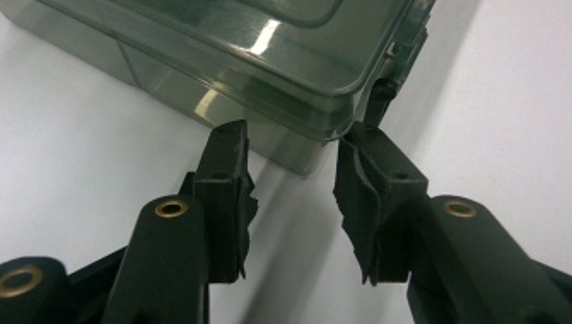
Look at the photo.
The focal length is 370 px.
Work out how far the spot at (352, 227) is from the camera's viewpoint.

8.5 centimeters.

Work out how far the spot at (342, 171) is from the camera's viewpoint.

9.2 centimeters.

Work out how far the spot at (311, 45) is from the camera's viewpoint.

8.1 centimeters.

